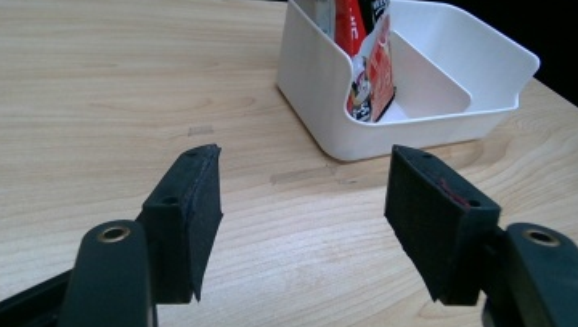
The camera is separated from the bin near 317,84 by 279 millimetres.
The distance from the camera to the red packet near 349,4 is 251 millimetres.
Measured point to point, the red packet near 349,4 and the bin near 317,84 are 63 millimetres apart.
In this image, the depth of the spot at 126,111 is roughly 273 millimetres.
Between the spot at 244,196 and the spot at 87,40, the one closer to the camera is the spot at 244,196.
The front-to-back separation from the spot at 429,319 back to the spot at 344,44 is 34 millimetres.
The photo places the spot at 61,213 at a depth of 200 millimetres.
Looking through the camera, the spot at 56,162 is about 222 millimetres away.
